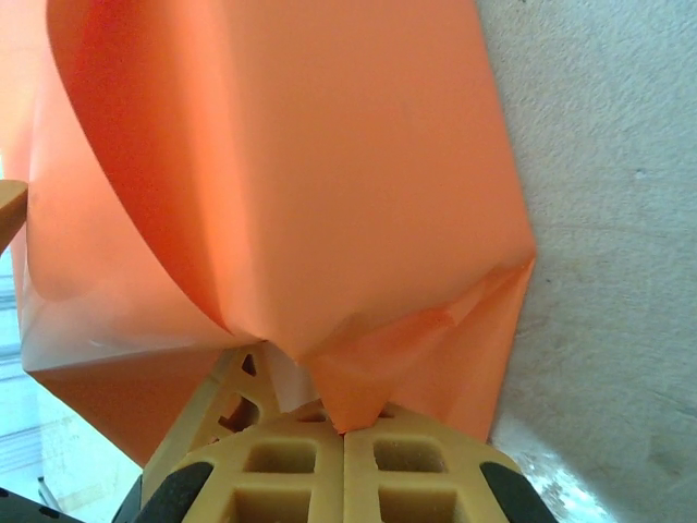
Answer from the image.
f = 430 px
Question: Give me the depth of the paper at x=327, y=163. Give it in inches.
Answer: 2.6 inches from the camera.

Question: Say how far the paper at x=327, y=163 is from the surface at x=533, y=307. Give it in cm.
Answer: ~5.6 centimetres

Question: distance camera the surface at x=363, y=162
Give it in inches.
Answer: That's 2.8 inches.

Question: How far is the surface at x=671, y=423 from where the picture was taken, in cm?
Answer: Looks like 7.6 centimetres.

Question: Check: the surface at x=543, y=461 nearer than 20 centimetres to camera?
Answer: yes

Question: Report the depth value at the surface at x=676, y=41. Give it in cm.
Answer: That's 7.2 centimetres.

